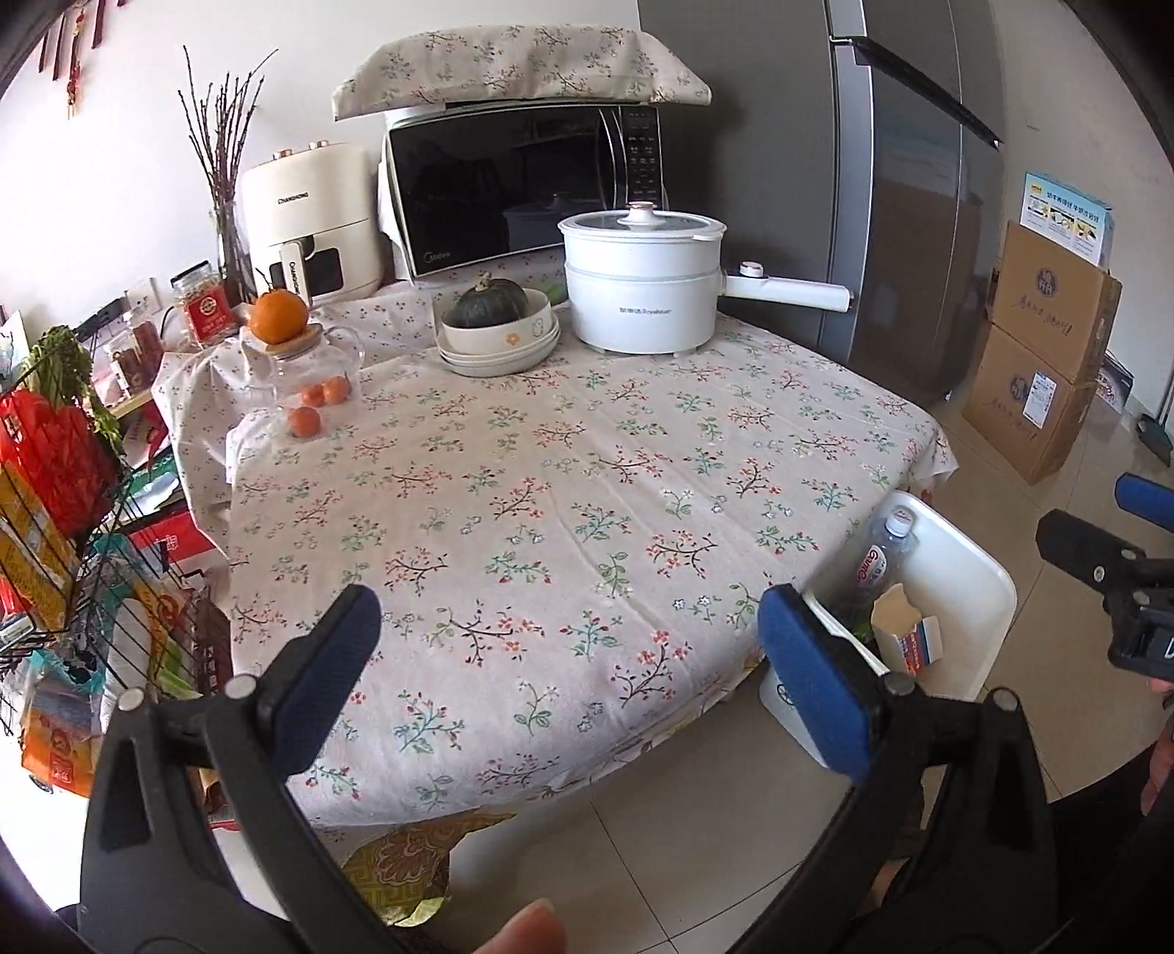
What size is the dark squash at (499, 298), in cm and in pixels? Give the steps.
Real span ≈ 9.4 cm
Endpoints: (455, 302), (526, 296)
Apparent span = √((526 − 455)² + (302 − 296)²) = 71 px
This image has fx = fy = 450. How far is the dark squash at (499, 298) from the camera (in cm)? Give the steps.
Distance = focal length × real span ÷ apparent span = 450 × 9.4 ÷ 71 = 59.6 cm
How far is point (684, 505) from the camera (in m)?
0.380
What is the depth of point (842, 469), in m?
0.389
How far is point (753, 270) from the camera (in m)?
0.556
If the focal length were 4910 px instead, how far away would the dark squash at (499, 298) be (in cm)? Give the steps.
Distance = focal length × real span ÷ apparent span = 4910 × 9.4 ÷ 71 = 650.1 cm
